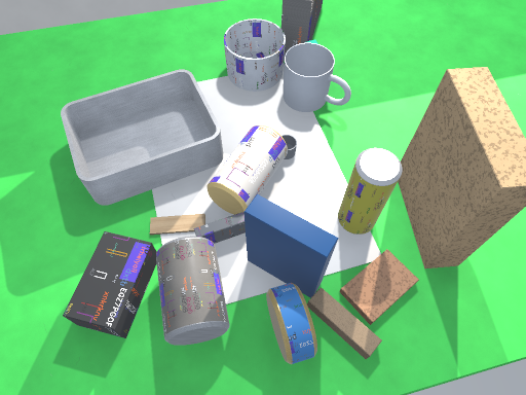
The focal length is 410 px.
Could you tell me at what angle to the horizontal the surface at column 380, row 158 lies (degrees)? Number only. 0
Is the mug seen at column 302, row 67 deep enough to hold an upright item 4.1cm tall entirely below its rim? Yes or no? Yes.
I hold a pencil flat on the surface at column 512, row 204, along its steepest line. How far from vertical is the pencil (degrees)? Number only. 0
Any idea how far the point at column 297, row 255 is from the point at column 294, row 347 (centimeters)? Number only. 9.4
